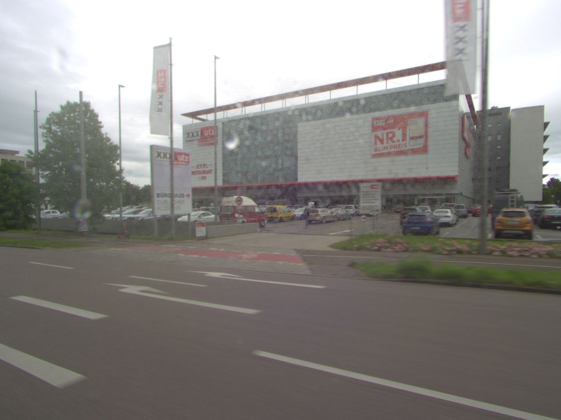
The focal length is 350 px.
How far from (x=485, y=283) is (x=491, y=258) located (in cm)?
458

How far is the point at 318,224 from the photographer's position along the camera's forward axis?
34056 millimetres

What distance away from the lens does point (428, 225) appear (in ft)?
64.9

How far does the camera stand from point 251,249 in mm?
16048

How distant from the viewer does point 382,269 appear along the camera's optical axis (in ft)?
30.8

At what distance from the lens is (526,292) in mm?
7043

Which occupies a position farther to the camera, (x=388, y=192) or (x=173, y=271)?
(x=388, y=192)

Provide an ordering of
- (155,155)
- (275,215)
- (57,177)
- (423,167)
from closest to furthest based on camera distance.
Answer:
(155,155), (57,177), (275,215), (423,167)

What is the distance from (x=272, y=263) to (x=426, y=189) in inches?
2509

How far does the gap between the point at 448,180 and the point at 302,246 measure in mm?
54998

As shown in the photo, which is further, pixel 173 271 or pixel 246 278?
pixel 173 271

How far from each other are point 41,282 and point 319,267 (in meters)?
7.42

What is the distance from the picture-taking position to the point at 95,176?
27163 mm

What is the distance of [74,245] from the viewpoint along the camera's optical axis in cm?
1835

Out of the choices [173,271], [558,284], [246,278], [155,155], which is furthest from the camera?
[155,155]

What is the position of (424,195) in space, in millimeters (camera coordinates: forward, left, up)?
(68934, -28985, 2781)

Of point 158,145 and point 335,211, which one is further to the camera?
point 335,211

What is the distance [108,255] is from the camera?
14896 mm

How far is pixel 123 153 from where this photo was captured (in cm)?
2859

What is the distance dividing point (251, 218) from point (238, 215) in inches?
108

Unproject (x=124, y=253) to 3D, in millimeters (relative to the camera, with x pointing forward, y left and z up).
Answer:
(15618, 6917, -1851)

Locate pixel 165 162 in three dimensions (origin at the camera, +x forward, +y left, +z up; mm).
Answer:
(22441, 7311, 2921)

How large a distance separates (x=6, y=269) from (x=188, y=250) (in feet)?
21.5
